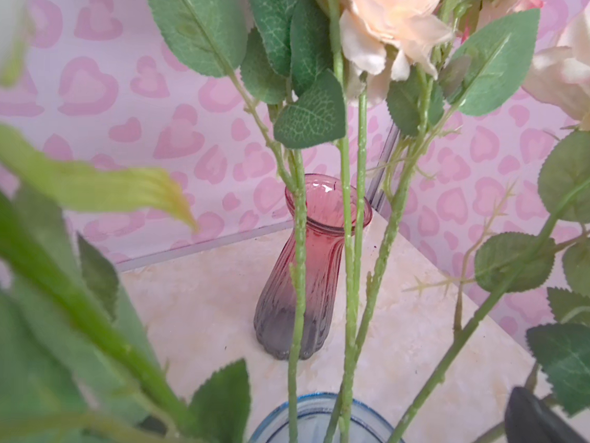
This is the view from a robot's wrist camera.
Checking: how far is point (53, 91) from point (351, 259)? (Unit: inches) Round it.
16 inches.

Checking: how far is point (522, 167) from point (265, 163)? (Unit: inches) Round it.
18 inches.

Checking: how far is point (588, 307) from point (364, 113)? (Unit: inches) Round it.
5 inches.

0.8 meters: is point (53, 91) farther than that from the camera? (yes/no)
No.

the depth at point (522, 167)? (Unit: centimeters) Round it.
58 centimeters.

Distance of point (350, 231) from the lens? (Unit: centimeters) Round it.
18 centimeters.

